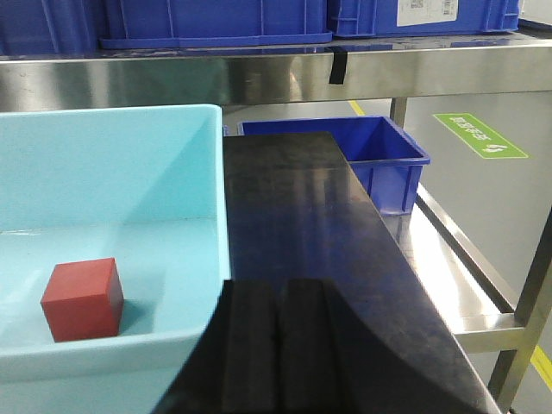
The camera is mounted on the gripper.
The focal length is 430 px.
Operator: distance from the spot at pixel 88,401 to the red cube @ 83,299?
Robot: About 9.2 cm
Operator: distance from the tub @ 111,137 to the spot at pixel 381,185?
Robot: About 88.1 cm
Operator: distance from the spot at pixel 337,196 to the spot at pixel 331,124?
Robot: About 93.1 cm
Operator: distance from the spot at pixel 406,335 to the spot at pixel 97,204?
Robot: About 25.7 cm
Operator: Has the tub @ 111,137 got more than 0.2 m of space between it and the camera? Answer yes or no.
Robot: Yes
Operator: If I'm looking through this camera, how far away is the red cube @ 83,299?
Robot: About 24.5 cm
